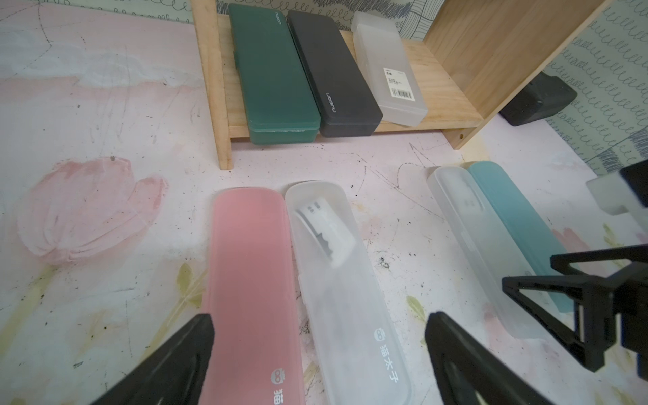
The lateral shift required before the jaws line up with the pink case at <253, 281> is 6 cm to the left.
Lining my fingers up with the barcode label at <390, 74> takes a sideways move of 9 cm to the right.
In the wrist camera image, the vertical offset of the barcode label at <390, 74> from the gripper's pointing line is 9 cm up.
